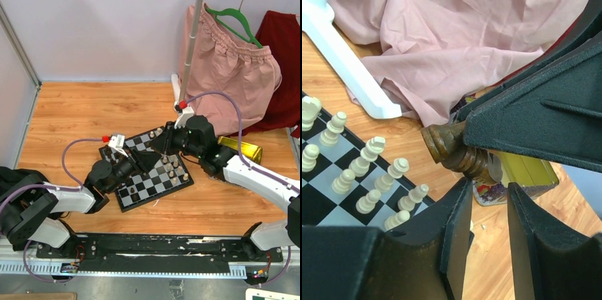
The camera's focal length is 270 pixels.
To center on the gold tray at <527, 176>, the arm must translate right.
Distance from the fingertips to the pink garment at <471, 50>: 12.1 inches.
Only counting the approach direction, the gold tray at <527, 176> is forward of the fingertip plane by 8.8 inches.
